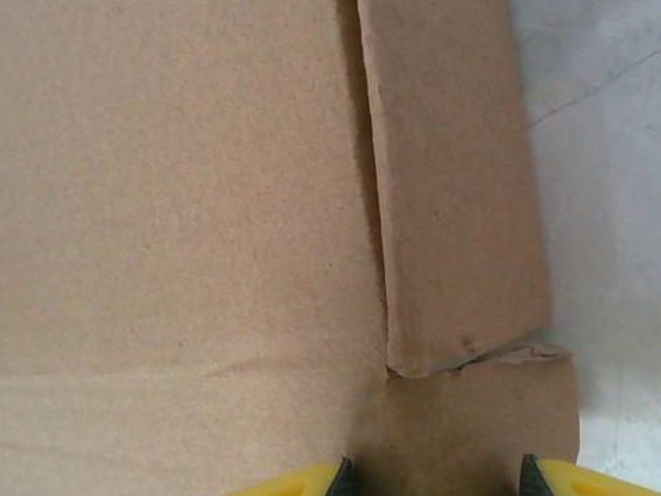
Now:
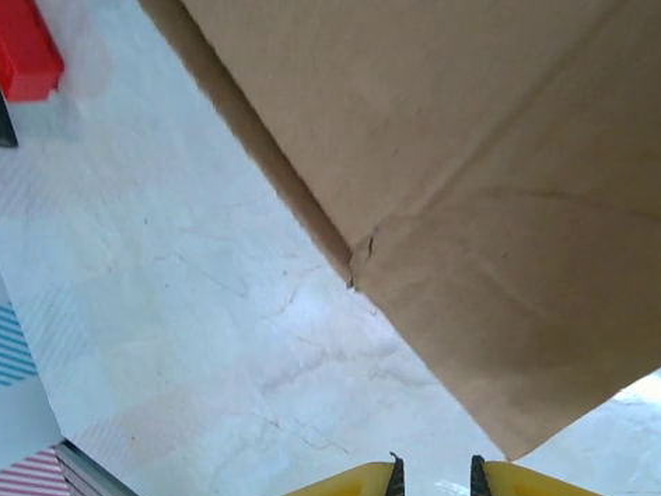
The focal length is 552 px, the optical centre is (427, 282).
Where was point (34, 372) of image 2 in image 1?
out of view
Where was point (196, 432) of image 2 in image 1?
out of view
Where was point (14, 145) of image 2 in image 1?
out of view
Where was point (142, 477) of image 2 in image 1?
out of view
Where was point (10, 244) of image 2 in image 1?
out of view
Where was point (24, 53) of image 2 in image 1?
out of view
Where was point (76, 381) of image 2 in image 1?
out of view
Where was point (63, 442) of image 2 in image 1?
out of view
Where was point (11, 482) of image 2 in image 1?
out of view
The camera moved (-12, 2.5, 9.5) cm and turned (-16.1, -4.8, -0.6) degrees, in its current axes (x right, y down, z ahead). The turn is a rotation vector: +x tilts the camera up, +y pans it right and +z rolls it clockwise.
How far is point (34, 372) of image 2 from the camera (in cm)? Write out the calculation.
Match in image 1: out of view, so can't triangulate
Depth ≈ 60.4 cm
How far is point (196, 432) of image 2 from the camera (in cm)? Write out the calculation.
Match in image 1: out of view, so can't triangulate
Depth ≈ 34.0 cm
